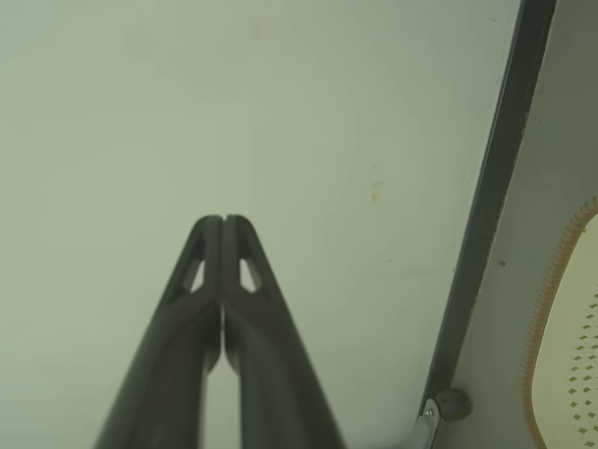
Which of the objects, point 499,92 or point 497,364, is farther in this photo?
point 497,364

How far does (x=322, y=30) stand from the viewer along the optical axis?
1.951 feet

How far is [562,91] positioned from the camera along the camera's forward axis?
65.2cm

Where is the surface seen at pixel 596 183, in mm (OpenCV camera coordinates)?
(353, -50, 617)

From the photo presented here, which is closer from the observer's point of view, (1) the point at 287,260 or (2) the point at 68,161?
(2) the point at 68,161

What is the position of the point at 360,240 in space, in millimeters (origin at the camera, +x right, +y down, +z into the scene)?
(94, 24, 777)

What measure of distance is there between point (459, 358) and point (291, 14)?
0.706 metres

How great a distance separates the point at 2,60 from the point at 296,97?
0.354 m

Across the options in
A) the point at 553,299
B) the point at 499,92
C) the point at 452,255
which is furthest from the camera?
the point at 452,255

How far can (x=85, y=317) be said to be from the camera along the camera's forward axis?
0.726 metres

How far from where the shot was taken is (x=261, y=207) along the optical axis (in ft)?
2.304

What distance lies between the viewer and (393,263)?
0.818 m

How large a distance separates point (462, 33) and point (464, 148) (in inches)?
6.49

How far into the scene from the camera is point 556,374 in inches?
21.26

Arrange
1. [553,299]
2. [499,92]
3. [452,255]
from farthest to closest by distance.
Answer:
[452,255], [499,92], [553,299]

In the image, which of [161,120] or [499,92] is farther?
[499,92]

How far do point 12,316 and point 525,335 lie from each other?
0.777 metres

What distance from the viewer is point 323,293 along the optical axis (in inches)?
32.17

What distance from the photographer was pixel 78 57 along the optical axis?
53.6 cm

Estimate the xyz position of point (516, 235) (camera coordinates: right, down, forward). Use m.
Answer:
(0.323, 0.016, 0.771)

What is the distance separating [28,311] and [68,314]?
57mm

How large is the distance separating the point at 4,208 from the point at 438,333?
755 mm

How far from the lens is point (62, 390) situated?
2.576 ft
